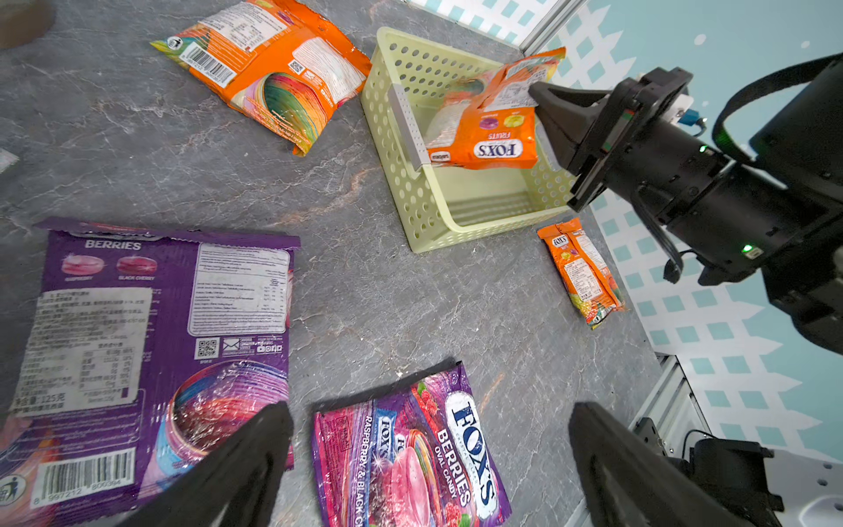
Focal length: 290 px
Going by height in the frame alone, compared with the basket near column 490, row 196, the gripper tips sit lower.
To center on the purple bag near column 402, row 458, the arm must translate left.
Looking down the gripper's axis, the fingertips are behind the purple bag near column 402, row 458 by 7.5 cm.
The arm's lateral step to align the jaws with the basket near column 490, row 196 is 9.6 cm to the right.
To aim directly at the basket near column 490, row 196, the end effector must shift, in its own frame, down.
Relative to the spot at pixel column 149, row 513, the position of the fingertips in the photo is higher.
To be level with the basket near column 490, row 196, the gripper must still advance 36.3 cm.
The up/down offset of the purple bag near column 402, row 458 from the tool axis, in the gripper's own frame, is 14.6 cm down.
